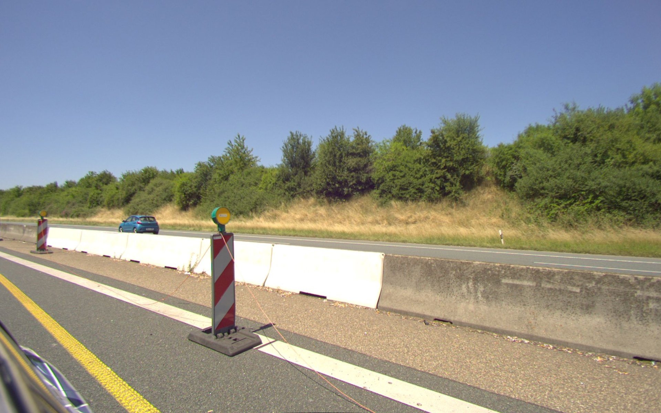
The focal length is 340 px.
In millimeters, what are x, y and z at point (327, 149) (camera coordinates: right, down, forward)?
(198, -5628, 35692)

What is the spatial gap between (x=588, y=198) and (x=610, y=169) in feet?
7.20

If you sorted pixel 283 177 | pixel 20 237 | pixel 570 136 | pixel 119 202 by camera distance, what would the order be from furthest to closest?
pixel 119 202
pixel 283 177
pixel 570 136
pixel 20 237

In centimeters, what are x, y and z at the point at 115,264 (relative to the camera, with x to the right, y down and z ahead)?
(-586, 160, 957)

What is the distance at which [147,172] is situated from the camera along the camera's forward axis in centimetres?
6362

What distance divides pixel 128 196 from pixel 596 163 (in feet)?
226

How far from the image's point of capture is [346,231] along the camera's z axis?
26310 millimetres

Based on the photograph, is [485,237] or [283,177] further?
[283,177]

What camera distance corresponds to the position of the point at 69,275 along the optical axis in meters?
7.87

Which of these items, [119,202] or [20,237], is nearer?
[20,237]

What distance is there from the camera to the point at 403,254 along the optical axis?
14.1 m

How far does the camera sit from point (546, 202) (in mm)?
21850

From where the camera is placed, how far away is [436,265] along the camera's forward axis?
10733mm

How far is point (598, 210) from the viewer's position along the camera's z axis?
20299mm

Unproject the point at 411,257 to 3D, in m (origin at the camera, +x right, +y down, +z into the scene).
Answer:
(3.25, 1.92, 12.97)

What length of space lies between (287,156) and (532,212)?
27.0 metres

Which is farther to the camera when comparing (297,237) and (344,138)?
(344,138)

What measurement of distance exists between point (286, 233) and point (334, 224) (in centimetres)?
474

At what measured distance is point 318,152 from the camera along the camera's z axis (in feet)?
140

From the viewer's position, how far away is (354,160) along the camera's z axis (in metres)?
34.1

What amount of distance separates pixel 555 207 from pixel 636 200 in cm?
390

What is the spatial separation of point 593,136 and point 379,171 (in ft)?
53.6

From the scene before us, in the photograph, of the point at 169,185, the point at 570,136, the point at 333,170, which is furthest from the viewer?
the point at 169,185
